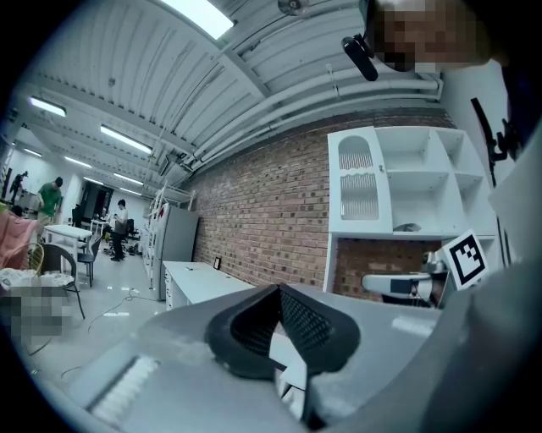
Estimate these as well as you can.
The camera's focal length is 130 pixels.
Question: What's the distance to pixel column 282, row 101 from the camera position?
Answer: around 1212 millimeters

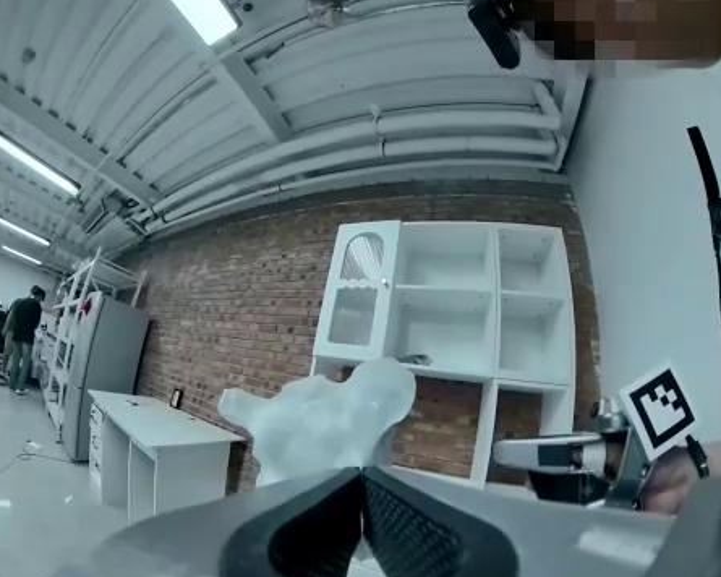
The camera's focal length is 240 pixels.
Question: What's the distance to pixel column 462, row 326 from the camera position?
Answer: around 1039 millimeters

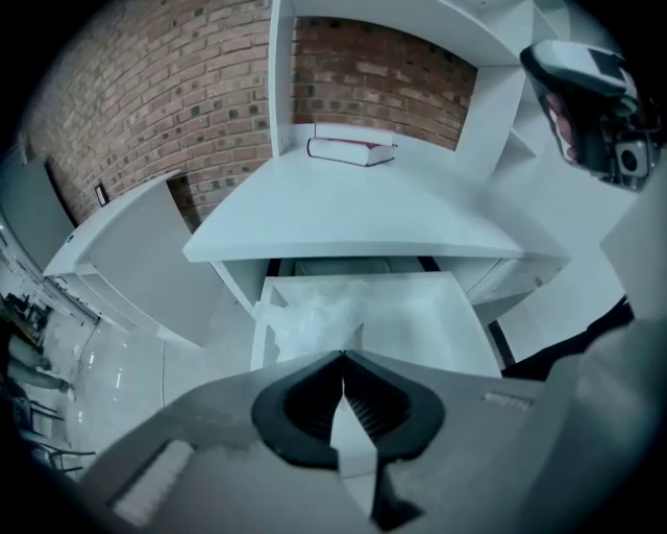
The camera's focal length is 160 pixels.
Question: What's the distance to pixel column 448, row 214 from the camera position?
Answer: around 174 millimeters

